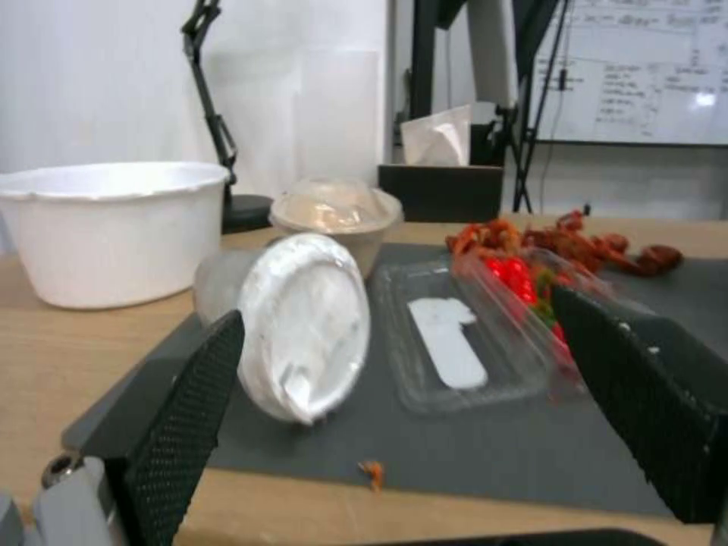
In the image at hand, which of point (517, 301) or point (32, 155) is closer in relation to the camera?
point (517, 301)

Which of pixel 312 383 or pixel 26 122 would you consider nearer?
pixel 312 383

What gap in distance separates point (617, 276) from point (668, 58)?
98.66 inches

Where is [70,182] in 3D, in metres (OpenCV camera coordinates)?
(-0.360, -0.087, 0.450)

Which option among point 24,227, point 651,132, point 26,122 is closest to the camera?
point 24,227

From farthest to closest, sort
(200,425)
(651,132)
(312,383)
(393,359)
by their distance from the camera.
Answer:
(651,132) → (393,359) → (312,383) → (200,425)

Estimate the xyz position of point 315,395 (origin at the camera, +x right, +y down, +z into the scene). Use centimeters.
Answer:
(-2.7, 5.1, 21.1)

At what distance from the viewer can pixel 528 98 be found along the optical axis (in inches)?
87.03

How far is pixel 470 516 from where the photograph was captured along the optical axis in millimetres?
174

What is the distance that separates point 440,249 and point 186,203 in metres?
0.331

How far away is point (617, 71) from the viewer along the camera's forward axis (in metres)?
2.221

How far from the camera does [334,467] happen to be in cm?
19.8

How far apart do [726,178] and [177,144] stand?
137.60 inches

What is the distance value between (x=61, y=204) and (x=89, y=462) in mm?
338

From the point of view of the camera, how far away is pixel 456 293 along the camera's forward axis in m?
0.379

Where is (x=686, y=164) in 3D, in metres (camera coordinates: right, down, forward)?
(2.290, -0.594, 2.579)

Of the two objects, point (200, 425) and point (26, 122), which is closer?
point (200, 425)

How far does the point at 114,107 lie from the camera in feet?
2.571

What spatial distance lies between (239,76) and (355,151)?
26.8 cm

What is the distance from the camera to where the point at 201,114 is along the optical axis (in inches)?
30.50

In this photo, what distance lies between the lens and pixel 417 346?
301 mm

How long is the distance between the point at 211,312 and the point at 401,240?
367mm

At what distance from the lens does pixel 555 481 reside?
191 millimetres
